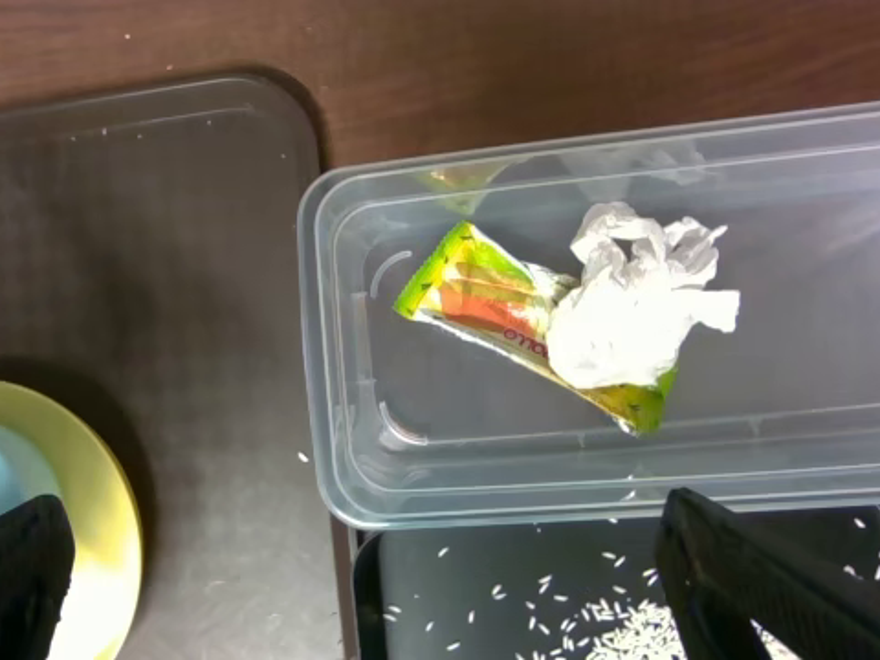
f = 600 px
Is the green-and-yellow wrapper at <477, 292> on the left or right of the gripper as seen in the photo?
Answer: Right
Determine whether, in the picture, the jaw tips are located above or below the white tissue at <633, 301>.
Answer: Below
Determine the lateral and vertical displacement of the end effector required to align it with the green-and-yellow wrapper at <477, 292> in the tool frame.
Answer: Right 58 mm and down 31 mm
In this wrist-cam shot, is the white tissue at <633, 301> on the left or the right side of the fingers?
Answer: Right
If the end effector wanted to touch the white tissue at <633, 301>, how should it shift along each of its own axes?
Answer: Right 121 mm, down 25 mm and forward 168 mm
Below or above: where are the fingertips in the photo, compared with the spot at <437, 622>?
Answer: Above
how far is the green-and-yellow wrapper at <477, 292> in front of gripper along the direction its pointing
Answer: 194 mm
